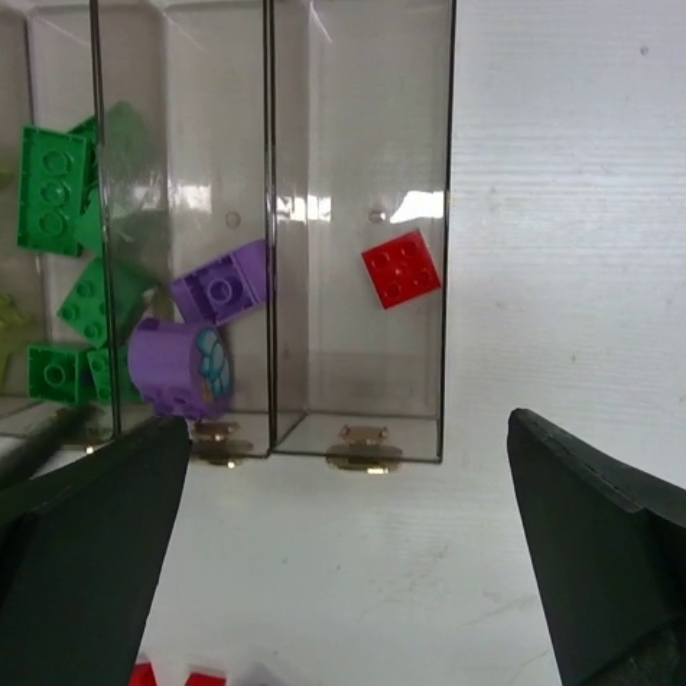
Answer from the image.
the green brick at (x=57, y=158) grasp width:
4 cm
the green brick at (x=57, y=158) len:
6 cm
